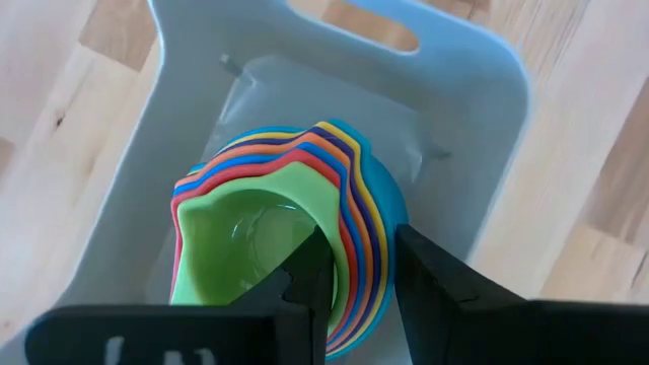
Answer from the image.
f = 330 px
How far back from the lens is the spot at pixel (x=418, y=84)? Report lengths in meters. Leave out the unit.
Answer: 0.164
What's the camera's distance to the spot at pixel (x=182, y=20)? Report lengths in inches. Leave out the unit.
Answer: 6.3
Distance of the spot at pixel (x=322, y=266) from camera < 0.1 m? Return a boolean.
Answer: True
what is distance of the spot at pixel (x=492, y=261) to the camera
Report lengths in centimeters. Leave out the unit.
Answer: 14.1
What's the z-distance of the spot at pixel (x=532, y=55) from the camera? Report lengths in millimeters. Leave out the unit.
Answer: 153
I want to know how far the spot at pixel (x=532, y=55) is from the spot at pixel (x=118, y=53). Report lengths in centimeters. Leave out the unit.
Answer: 23.0
